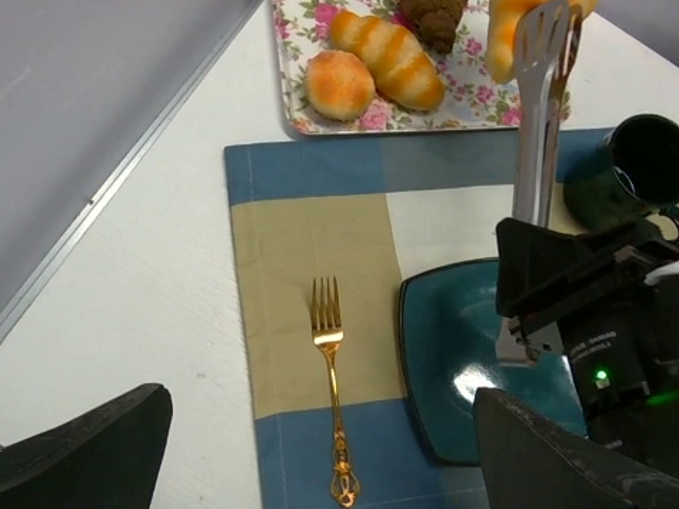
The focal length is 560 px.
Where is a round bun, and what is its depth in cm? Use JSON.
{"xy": [340, 85], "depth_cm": 51.6}
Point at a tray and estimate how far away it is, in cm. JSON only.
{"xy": [308, 126], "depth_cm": 54.1}
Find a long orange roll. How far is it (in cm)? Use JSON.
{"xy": [385, 59], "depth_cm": 53.1}
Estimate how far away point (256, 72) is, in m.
0.549
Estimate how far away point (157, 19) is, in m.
0.481
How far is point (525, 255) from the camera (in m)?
0.363
